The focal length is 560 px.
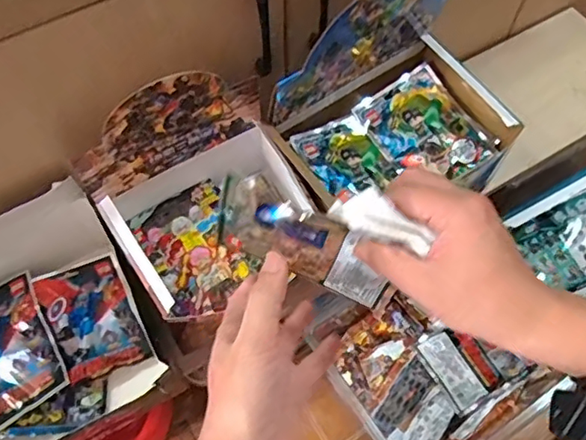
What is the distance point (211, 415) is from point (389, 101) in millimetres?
501

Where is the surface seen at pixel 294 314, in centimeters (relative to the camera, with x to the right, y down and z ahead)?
(0.1, 8.1, 48.5)

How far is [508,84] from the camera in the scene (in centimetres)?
81.2

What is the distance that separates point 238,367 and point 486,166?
0.474 m

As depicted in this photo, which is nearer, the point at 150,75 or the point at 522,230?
the point at 150,75

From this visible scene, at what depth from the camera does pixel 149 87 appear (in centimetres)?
52.5

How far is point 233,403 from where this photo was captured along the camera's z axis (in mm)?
333

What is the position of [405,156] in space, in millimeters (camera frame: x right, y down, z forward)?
(141, -79, 706)

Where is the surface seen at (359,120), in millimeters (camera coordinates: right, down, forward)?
(85, -126, 718)

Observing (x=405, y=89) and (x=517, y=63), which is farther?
(x=517, y=63)

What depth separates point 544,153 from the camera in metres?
0.794

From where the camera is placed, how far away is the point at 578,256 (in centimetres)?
85.1

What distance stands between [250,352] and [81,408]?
0.384 metres

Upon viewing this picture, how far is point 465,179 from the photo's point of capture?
68.7cm

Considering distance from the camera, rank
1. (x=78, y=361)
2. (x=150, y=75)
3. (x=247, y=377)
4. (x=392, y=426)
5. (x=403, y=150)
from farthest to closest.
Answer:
(x=392, y=426) → (x=403, y=150) → (x=78, y=361) → (x=150, y=75) → (x=247, y=377)

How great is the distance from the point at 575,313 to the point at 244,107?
1.291ft

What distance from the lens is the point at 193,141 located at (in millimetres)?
615

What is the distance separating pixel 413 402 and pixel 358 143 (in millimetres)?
368

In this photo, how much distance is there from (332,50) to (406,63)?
16.1cm

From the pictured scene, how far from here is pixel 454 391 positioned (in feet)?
2.566

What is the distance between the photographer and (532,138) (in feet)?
2.623

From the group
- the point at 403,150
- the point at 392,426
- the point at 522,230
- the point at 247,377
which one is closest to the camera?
the point at 247,377

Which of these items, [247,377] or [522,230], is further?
[522,230]
